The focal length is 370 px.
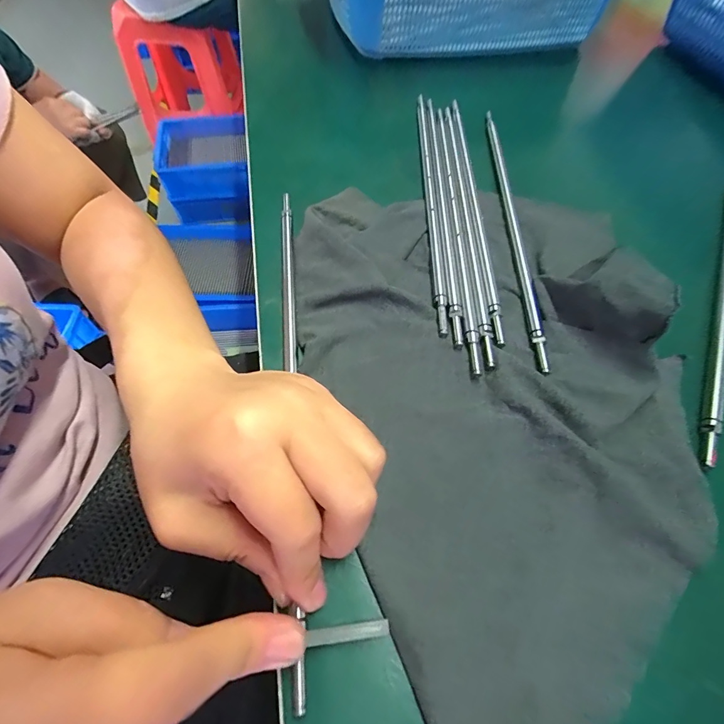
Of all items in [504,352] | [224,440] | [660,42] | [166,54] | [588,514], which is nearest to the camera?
[224,440]

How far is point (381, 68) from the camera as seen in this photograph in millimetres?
394

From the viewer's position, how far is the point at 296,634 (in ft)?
0.432

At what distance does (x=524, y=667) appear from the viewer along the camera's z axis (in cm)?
13.7

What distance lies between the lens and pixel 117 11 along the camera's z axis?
0.983m

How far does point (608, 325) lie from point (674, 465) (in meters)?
0.075

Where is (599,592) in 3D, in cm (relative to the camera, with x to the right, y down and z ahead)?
(9.9, 9.6, 15.5)

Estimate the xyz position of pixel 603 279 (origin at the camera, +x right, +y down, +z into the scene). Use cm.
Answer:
(12.6, -4.3, 19.3)

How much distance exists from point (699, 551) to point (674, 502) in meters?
0.020

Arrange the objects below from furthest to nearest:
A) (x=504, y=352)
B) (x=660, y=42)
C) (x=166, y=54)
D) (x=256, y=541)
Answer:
(x=166, y=54) → (x=660, y=42) → (x=504, y=352) → (x=256, y=541)

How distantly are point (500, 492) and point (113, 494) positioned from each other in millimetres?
228

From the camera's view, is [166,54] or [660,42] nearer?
[660,42]

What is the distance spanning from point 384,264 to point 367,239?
2.6cm

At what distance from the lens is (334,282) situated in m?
0.224

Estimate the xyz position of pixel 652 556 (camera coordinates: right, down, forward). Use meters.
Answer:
(0.126, 0.084, 0.160)

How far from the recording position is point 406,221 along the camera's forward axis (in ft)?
0.841

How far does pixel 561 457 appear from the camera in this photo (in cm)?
17.8

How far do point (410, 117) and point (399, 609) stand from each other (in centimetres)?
38.2

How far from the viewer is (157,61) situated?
4.101ft

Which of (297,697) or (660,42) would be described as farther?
(660,42)

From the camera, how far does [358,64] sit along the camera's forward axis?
1.321ft

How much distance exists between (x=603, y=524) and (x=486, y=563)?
0.057 meters

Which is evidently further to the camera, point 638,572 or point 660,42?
point 660,42
